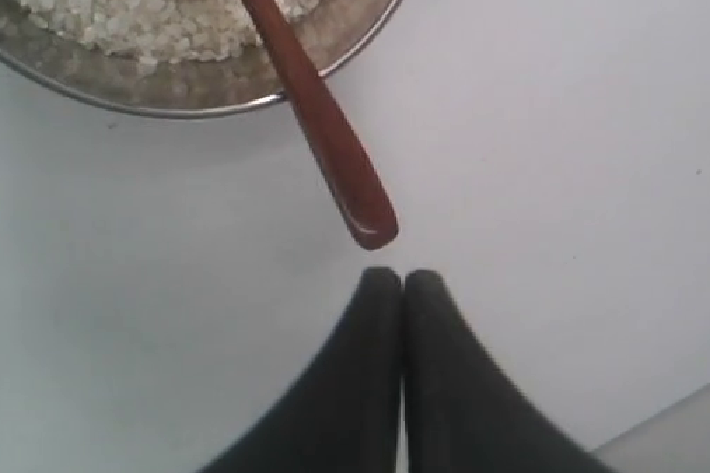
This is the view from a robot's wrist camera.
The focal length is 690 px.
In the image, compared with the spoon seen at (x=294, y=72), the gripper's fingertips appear lower.
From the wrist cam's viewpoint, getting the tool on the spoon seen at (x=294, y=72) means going up.
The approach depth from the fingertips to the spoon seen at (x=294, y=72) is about 9 cm.
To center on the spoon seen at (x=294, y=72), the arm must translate left.
